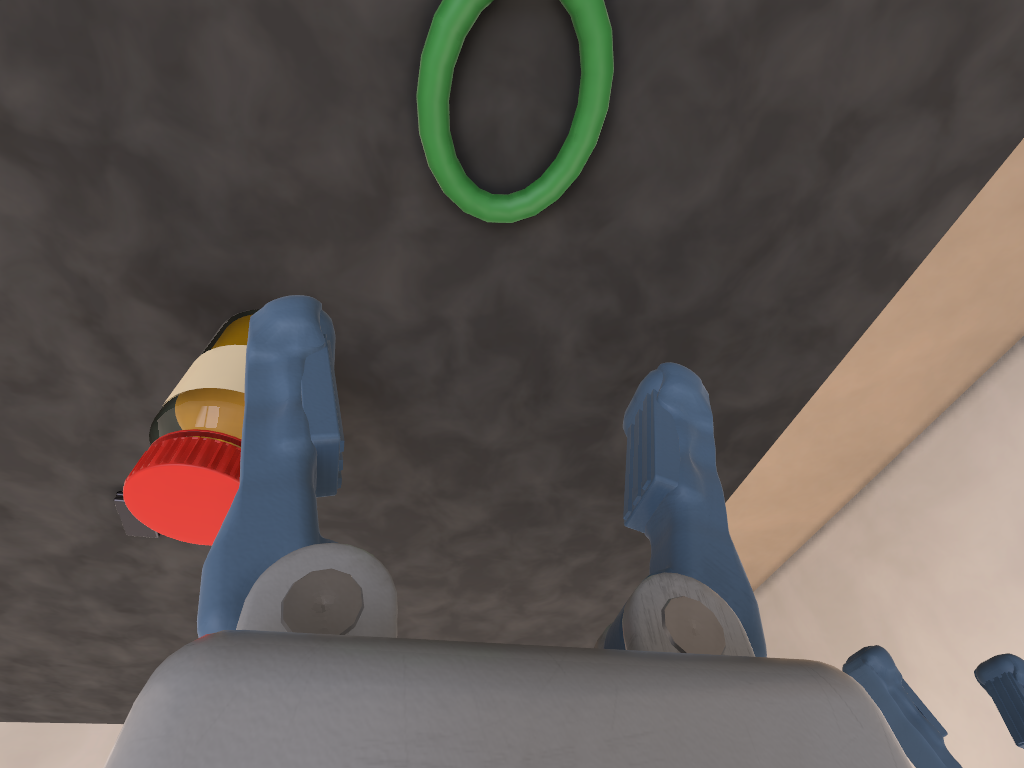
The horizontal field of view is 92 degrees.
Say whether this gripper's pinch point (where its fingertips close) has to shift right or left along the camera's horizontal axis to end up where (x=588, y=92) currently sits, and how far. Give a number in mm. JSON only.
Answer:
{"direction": "right", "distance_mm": 42}

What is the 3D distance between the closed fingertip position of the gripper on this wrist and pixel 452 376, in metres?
0.25

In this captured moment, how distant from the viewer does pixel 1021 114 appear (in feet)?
0.91

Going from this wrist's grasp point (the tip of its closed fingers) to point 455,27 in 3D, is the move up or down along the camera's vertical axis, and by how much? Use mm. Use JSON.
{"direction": "up", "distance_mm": 155}

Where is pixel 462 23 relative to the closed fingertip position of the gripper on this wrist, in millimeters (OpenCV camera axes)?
(-17, -157, 100)

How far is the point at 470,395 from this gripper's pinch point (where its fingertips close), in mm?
260

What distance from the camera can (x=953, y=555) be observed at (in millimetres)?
1412

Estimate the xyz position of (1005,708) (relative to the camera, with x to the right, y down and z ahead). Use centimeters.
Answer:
(25.2, 16.5, 25.4)

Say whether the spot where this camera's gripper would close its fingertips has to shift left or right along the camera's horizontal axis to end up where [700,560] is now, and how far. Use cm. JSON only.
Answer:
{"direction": "right", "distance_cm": 3.6}

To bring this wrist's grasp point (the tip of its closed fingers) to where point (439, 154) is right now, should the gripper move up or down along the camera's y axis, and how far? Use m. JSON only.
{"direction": "up", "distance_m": 0.114}

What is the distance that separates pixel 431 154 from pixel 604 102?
90 mm

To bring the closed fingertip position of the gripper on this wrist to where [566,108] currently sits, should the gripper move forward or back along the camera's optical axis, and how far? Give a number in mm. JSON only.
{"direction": "forward", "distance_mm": 139}

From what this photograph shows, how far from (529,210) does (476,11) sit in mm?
93

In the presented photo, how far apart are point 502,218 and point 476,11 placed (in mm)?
94

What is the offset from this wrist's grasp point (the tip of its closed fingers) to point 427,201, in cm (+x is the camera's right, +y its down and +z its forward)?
(-4.4, -10.1, 16.5)

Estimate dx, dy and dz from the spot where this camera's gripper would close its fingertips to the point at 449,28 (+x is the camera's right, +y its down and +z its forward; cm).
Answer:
(-2.3, -15.5, 10.1)

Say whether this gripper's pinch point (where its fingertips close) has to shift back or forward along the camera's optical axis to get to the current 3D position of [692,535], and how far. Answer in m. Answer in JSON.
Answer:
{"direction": "back", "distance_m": 0.036}

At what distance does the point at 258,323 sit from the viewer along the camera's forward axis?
98 millimetres

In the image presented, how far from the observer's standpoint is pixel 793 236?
315 mm

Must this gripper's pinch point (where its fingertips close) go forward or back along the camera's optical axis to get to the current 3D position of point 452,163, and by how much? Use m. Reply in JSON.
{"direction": "forward", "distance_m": 0.139}
